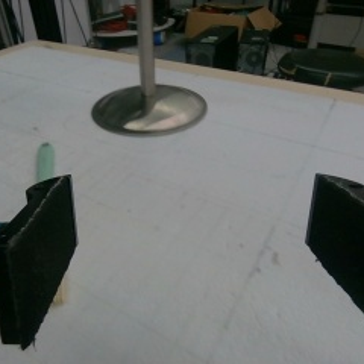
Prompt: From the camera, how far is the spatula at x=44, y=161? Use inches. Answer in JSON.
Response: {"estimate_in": 12.5}

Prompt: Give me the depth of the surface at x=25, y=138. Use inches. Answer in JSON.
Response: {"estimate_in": 14.3}

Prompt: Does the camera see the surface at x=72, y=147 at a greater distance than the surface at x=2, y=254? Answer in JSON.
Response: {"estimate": true}

